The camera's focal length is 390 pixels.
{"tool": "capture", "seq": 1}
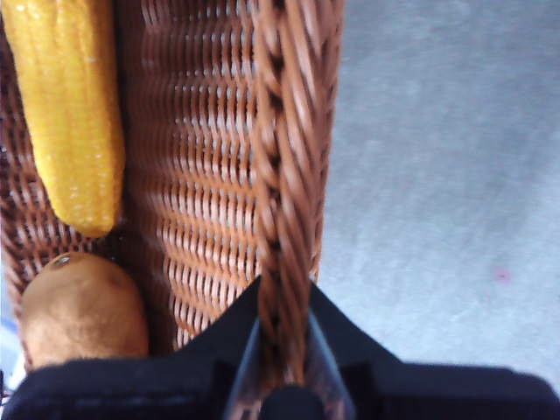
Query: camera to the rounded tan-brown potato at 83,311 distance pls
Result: 7.2 in.
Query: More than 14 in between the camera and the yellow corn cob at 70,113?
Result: No.
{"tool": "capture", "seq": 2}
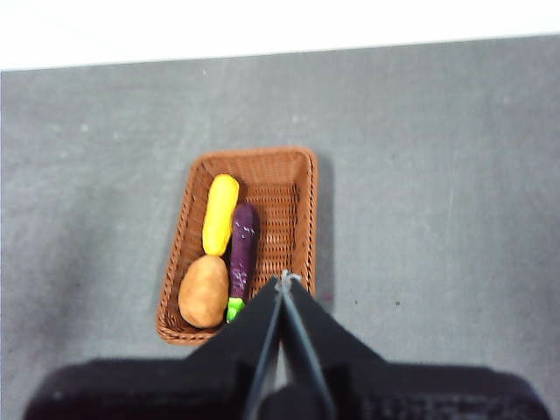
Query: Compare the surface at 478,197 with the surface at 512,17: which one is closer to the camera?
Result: The surface at 478,197.
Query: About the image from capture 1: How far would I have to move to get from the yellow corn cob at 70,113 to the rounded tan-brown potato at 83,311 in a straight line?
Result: 3.6 in.
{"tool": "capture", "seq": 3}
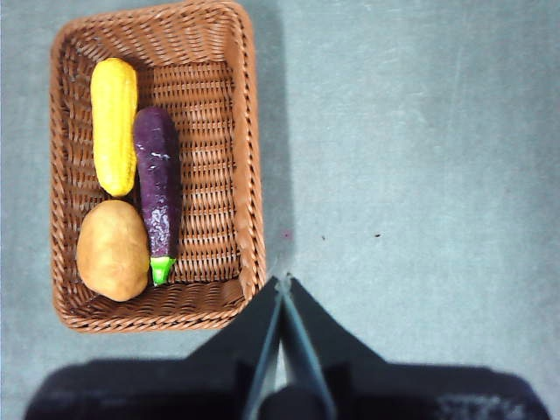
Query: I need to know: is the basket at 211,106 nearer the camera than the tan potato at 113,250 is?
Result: No.
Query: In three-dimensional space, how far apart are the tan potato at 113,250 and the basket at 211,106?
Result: 6.8 in.
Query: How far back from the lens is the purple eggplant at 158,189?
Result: 14.4 in.
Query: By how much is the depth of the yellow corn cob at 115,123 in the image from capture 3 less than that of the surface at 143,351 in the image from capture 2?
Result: 6.1 in.
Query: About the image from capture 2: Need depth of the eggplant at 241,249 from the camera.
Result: 21.0 in.
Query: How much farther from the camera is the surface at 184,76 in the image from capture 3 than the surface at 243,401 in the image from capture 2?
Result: 13.6 in.
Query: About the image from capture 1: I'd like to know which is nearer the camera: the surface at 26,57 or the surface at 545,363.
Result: The surface at 26,57.
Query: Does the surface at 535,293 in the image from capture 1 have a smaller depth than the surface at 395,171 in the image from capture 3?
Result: Yes.
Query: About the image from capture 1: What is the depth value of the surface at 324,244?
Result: 12.8 in.
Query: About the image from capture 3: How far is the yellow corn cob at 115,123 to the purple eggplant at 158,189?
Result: 3.0 in.
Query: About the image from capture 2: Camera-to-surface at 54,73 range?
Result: 35.0 in.
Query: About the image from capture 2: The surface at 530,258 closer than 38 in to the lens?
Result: Yes.
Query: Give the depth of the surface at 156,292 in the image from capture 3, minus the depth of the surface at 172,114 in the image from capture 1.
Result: 7.8 in.
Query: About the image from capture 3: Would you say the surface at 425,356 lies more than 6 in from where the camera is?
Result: Yes.
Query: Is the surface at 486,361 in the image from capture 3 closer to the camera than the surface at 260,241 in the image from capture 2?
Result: Yes.
